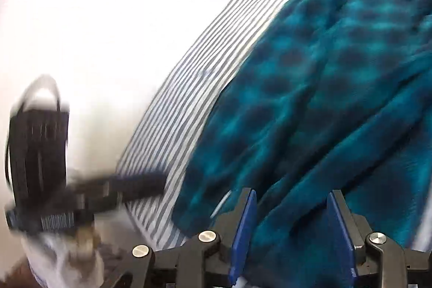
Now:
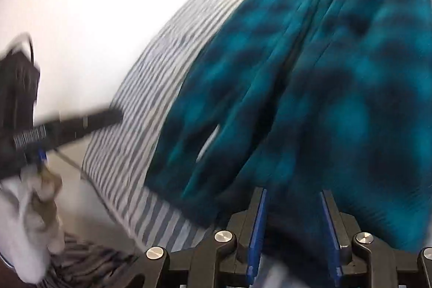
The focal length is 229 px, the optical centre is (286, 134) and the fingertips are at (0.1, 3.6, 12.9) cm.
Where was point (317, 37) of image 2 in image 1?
[324, 92]
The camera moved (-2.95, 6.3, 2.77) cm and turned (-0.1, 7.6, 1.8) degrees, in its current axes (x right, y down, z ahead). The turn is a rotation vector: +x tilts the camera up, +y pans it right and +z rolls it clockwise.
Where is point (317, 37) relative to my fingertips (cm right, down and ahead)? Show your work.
Same point in image 1: (324, 92)
Lens distortion: too large to triangulate
Depth ≈ 21.2 cm
Right of the camera ≈ 3.1 cm
Down from the camera ≈ -9.6 cm
From the fingertips = (right, down, depth) - fingertips = (3.1, -9.6, 21.2) - (0.1, 3.6, 12.9) = (3.0, -13.2, 8.3) cm
Between the fingers? no
